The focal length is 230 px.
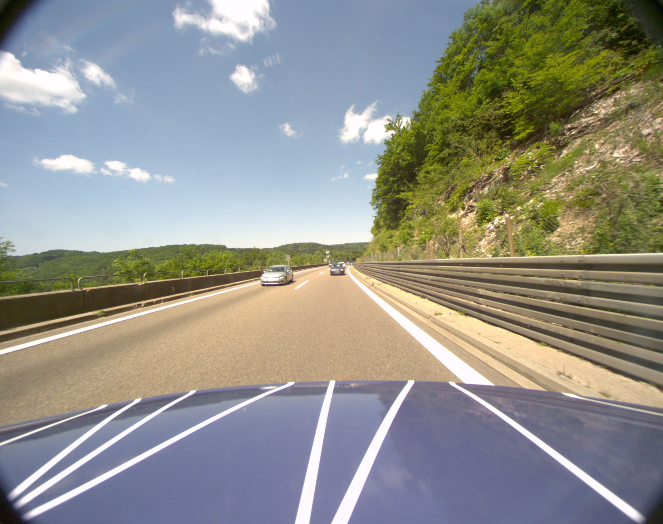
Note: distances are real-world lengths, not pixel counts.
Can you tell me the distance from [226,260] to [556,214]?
30.7m

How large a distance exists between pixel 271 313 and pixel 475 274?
240 inches

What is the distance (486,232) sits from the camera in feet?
32.0

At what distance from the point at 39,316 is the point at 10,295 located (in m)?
5.83

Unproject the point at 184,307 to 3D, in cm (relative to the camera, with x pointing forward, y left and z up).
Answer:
(929, 593, -173)

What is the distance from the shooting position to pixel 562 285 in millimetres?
3116

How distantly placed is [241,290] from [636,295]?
15.2 metres

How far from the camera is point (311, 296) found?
1125 cm

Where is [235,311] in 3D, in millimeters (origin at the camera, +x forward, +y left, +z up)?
(8381, 3498, -1681)

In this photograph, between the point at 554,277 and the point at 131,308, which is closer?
the point at 554,277

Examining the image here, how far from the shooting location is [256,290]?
47.6 feet

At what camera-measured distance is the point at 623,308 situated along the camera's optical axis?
2.47m

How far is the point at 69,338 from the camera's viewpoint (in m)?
5.86

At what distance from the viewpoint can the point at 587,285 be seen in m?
2.85

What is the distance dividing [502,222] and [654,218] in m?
4.30

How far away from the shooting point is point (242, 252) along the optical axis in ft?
165

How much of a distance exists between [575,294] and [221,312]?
29.2 feet

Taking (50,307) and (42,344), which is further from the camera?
(50,307)

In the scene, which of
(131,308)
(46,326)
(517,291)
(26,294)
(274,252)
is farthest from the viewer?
(274,252)

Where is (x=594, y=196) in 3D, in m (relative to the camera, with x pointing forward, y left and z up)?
(5.89, -6.62, 1.72)

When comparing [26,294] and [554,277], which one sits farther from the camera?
[26,294]

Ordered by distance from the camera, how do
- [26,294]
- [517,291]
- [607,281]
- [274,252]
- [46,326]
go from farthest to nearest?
1. [274,252]
2. [26,294]
3. [46,326]
4. [517,291]
5. [607,281]

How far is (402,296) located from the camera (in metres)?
9.56
